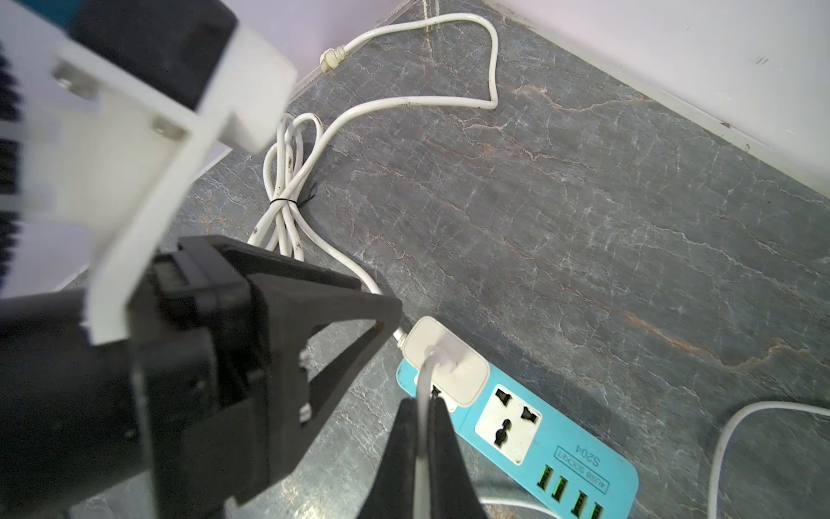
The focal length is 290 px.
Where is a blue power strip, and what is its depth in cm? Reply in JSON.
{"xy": [577, 476], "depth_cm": 17.0}
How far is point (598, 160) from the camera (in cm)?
27.0
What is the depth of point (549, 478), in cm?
17.1
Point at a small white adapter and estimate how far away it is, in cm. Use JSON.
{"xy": [474, 375], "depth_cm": 16.9}
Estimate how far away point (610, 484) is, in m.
0.17
